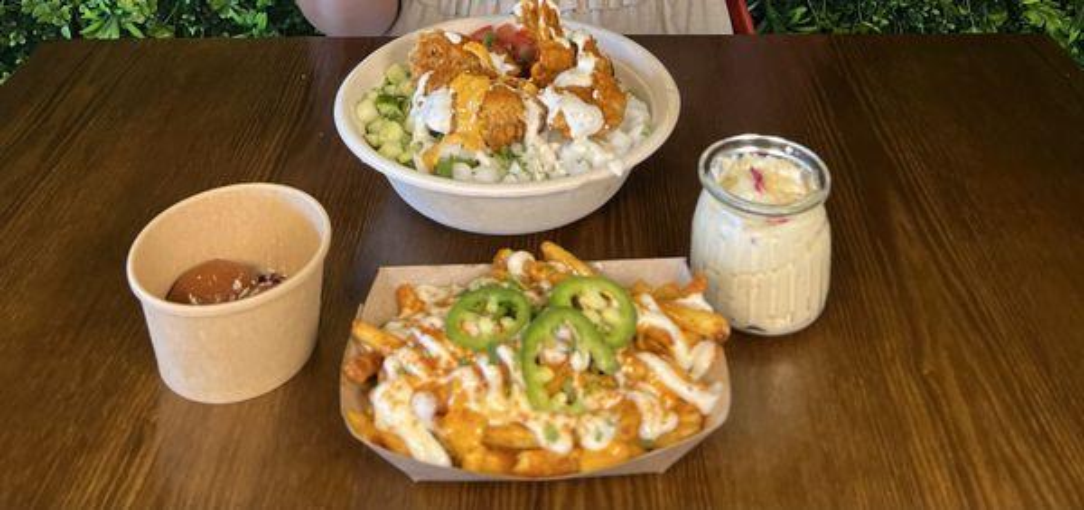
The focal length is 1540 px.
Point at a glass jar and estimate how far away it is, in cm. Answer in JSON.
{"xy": [763, 241], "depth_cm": 71.4}
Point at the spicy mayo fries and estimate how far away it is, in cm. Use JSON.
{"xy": [535, 369], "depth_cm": 65.3}
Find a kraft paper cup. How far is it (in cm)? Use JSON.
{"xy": [239, 324], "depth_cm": 68.0}
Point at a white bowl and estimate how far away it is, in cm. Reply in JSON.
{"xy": [519, 194], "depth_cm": 75.8}
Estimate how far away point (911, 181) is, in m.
0.86
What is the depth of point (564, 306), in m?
0.68
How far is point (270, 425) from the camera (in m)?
0.70
